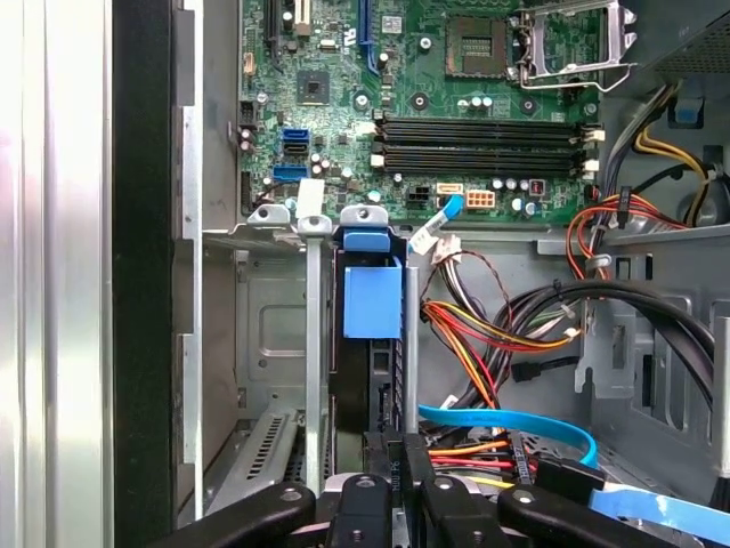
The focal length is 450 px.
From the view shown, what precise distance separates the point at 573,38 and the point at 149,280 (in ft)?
1.033

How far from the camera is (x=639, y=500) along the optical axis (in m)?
0.118

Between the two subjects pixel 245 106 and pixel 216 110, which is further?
pixel 245 106

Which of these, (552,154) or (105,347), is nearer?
(105,347)

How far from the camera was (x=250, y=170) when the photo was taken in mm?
299

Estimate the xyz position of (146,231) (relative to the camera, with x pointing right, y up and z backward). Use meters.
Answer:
(-0.070, 0.016, -0.144)

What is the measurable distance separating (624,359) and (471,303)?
3.81 inches

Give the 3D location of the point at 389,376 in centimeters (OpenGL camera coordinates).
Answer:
(0.9, -3.7, -17.2)

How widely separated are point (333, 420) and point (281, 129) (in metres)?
0.205

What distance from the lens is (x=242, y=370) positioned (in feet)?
1.031

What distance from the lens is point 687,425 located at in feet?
0.752

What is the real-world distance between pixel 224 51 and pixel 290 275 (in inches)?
5.76

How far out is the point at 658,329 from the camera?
231 millimetres

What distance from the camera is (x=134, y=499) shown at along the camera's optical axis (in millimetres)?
146

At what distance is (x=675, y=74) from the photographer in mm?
285

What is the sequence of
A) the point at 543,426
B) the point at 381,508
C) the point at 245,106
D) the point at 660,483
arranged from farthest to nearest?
the point at 245,106 > the point at 660,483 > the point at 543,426 > the point at 381,508

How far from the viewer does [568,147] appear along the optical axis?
1.008 feet

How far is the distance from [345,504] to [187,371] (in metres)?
0.078

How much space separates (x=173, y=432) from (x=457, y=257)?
21.0 centimetres

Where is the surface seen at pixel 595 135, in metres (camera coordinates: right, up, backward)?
(0.150, 0.094, -0.291)

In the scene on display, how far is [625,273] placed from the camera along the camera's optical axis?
11.09 inches

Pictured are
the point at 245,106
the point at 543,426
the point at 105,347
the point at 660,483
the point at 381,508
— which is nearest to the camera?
the point at 381,508

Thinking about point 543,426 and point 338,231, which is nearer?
point 338,231
